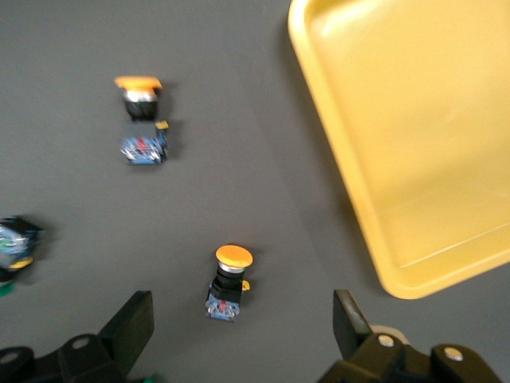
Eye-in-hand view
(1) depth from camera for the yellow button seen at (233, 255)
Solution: 0.326 m.
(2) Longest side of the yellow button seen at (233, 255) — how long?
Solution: 0.038 m.
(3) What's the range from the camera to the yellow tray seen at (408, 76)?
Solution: 0.306 m.
